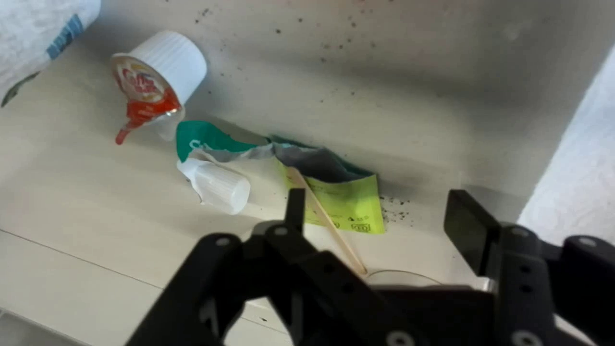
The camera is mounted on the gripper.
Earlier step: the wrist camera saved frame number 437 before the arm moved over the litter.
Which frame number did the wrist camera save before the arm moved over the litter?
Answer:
The wrist camera saved frame number 437.
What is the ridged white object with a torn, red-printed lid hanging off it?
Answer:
A small creamer cup
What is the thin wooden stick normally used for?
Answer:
Stirring drinks
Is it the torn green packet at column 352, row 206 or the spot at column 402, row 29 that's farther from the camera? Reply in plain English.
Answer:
The torn green packet at column 352, row 206 is further.
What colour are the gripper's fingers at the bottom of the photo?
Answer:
Black
